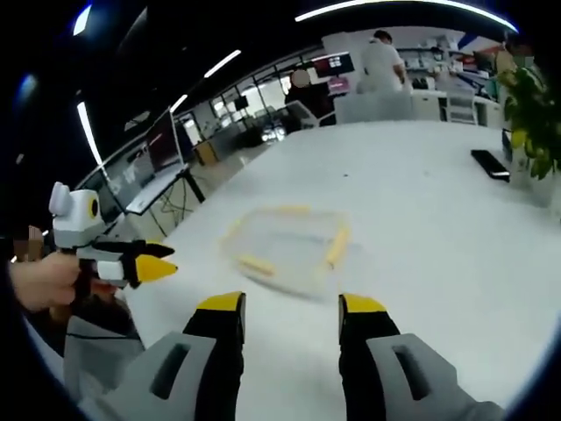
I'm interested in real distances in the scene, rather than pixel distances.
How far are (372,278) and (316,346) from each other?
11.6 centimetres

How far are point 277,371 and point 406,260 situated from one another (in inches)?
8.84

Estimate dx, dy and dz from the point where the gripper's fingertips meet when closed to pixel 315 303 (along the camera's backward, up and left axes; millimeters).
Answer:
(-96, -64, -23)

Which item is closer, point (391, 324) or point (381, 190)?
point (391, 324)

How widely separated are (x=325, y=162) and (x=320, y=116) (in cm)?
196.9

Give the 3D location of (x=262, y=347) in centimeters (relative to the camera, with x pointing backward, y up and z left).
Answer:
(-19.1, -17.1, 3.3)

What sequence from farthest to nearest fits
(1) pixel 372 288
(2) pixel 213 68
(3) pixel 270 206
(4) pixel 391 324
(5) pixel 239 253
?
1. (2) pixel 213 68
2. (3) pixel 270 206
3. (5) pixel 239 253
4. (1) pixel 372 288
5. (4) pixel 391 324

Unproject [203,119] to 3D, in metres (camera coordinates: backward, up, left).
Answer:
(-4.711, 2.844, 2.577)

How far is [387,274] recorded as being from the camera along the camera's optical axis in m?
0.217

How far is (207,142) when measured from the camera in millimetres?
4346

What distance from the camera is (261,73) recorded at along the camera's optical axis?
430.3 centimetres

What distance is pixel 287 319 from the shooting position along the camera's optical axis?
0.216 metres

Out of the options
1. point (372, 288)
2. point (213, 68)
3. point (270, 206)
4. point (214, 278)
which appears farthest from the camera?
point (213, 68)

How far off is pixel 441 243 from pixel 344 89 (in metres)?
3.230

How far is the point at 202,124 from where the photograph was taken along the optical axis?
15.503 feet

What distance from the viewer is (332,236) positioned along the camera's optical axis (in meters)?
0.310

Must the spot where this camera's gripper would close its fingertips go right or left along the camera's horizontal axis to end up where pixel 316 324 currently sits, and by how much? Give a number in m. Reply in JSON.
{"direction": "right", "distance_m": 0.022}

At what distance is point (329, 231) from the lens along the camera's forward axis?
0.323 metres

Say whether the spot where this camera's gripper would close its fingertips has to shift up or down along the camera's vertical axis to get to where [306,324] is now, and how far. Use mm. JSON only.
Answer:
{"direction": "down", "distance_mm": 84}

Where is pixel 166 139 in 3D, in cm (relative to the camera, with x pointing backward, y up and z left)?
(-58.3, 29.4, 49.0)

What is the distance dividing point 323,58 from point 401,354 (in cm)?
347.6

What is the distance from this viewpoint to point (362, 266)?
0.244 m

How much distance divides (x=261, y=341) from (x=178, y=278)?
0.859 feet

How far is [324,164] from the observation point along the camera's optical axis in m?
0.550

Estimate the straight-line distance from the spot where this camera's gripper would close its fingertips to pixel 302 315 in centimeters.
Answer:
11.7

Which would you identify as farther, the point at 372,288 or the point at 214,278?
the point at 214,278

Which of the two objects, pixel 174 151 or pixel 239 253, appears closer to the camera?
pixel 239 253
